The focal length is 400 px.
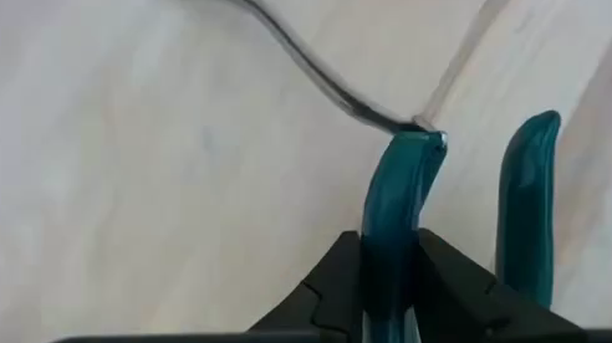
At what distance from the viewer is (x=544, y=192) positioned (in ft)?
0.310

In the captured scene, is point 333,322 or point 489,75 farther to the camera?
point 489,75

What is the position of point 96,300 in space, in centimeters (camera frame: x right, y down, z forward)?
(-7.1, 4.4, 14.3)

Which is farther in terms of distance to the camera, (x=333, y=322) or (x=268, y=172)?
(x=268, y=172)

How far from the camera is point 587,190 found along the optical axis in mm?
132

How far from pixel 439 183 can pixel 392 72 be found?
0.042 metres

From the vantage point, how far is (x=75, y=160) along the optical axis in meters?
0.147

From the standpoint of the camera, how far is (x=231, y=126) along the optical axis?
14.3cm

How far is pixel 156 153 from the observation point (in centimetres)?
14.5

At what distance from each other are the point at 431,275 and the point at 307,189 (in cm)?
6.7

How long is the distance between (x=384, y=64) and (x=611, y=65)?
82mm

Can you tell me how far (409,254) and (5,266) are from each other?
13.8 centimetres

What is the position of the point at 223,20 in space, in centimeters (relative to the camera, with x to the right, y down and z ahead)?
(-2.9, -5.4, 14.6)

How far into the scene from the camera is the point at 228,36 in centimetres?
14.6

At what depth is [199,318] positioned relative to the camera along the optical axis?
0.140m

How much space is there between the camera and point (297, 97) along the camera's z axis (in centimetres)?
14.2

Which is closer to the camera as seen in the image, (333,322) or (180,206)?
(333,322)

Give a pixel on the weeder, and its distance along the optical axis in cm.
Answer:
(396,215), 9.0 cm
